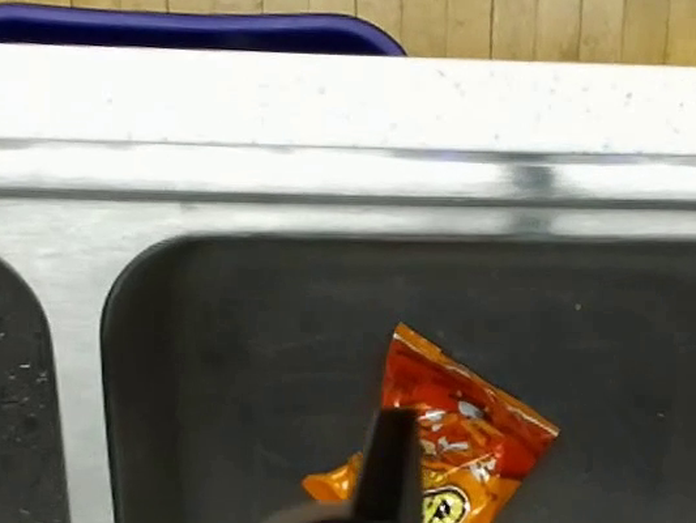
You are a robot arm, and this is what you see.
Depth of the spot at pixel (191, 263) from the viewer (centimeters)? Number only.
55.4
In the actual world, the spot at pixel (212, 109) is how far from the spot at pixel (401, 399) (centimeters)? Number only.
23.2
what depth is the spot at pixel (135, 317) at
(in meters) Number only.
0.499
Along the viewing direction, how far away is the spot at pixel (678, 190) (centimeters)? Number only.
42.4
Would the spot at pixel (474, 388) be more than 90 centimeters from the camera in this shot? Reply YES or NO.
NO
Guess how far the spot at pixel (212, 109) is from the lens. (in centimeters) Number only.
43.8
